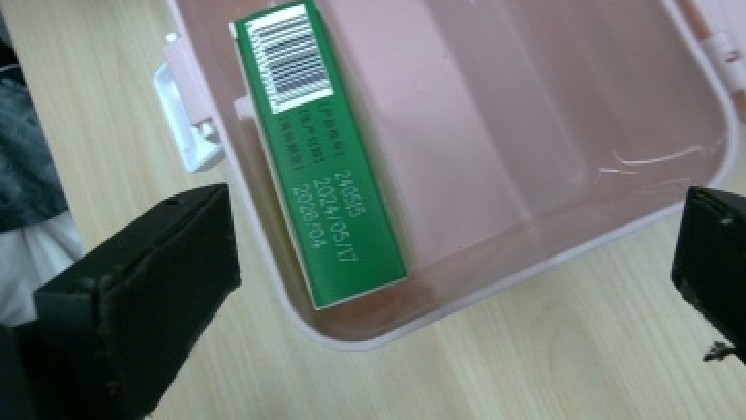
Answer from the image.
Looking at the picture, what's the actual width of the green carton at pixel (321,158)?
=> ~1.1 inches.
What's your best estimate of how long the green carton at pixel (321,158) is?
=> ~3.6 inches.
